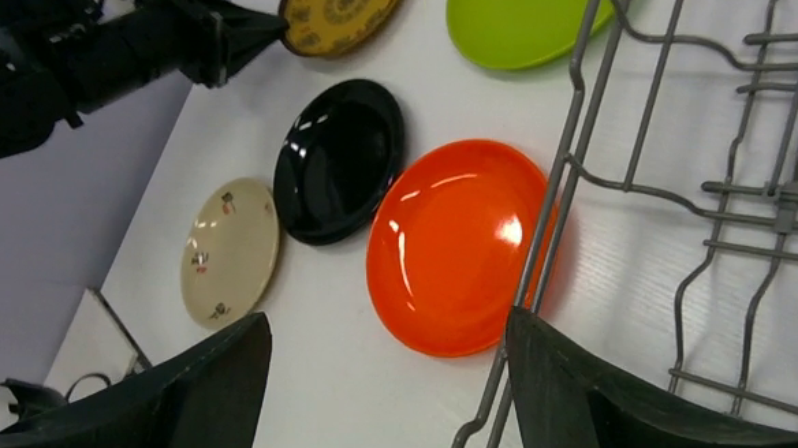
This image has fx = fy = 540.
<question>Is the black plate seen at (342, 155) past the 20 cm mark from the gripper's fingertips when measured in a straight line? Reply YES or NO.</question>
<answer>YES</answer>
<question>Moving 7 cm along the pointing direction, do the gripper's fingertips undershoot the rack seen at (794, 66)? Reply YES or NO.</question>
<answer>YES</answer>
<question>In the image, to move the rack seen at (794, 66) to the orange plate seen at (454, 223), is the direction down or up?</question>
<answer>Down</answer>
<question>If the black plate seen at (342, 155) were picked up and set down at the rack seen at (794, 66), which way would it have moved across the image: left or right?</question>
<answer>Right</answer>
<question>Starting at the cream plate seen at (230, 254) in the picture, would you move down or up to reach the rack seen at (794, 66)?</question>
<answer>Up</answer>
